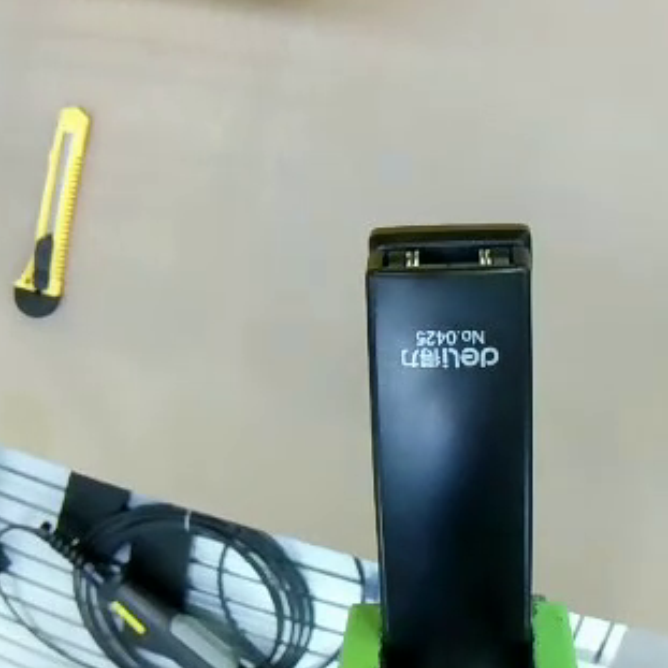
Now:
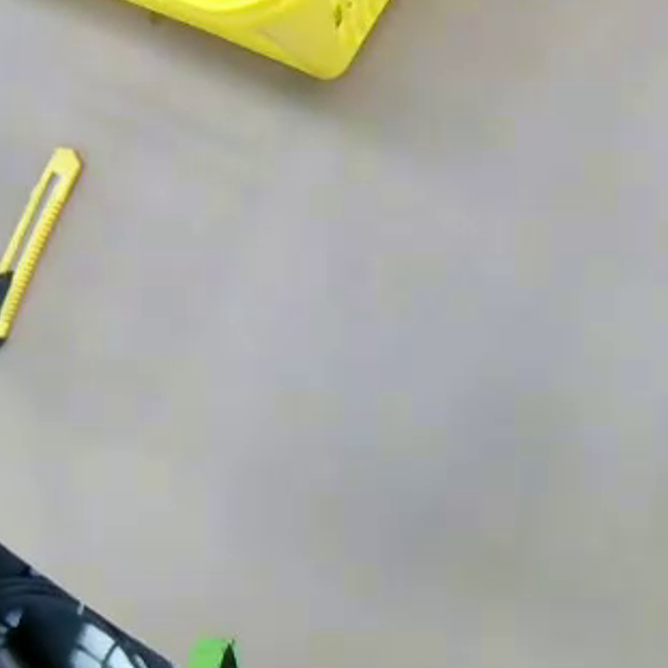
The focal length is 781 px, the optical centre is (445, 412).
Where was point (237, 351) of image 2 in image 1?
[283, 243]
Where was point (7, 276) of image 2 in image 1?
[47, 238]
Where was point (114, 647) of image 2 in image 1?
[226, 550]
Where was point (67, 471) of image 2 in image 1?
[153, 397]
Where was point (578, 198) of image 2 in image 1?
[558, 34]
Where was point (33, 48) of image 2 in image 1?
[6, 28]
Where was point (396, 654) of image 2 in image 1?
hidden
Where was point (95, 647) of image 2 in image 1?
[207, 556]
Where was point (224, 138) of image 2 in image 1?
[219, 58]
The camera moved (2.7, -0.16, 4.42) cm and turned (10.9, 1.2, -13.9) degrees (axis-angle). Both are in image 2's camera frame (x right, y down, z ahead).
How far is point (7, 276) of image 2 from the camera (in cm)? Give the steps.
Match in image 1: (47, 238)
Lens distortion: too large to triangulate
Depth ≈ 43.6 cm
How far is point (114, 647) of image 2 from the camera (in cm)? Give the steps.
Match in image 1: (226, 550)
Lens distortion: too large to triangulate
Depth ≈ 61.3 cm
